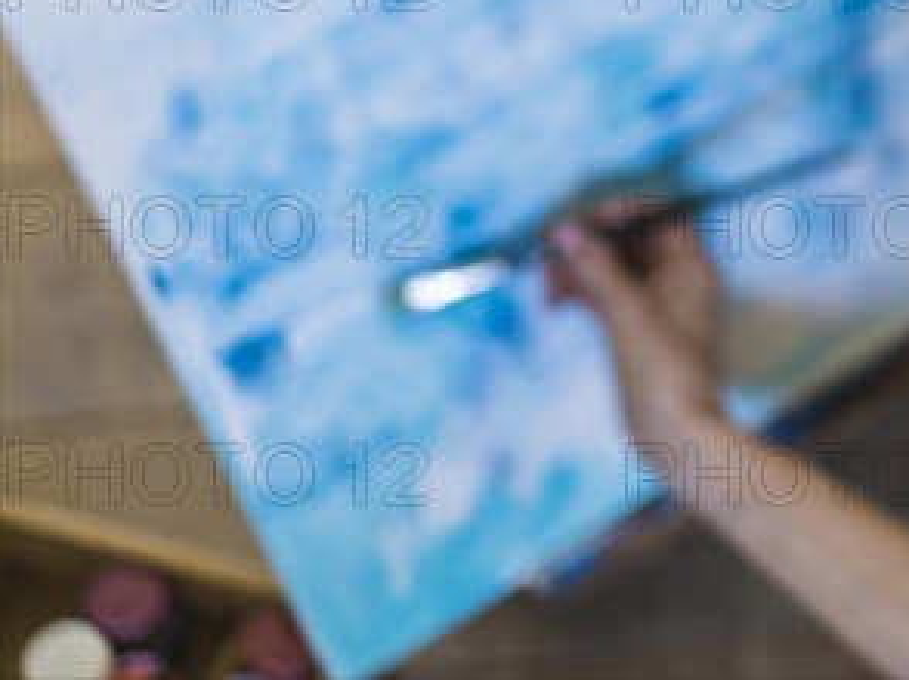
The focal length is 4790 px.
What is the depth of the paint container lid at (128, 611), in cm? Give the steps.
Endpoints: (82, 606), (175, 606)
Physical size: about 4.6 cm
Size in the image = 175 - 82 = 93 px
Depth = focal length * physical size / size in the image = 4790 * 4.6 / 93 = 236.9 cm
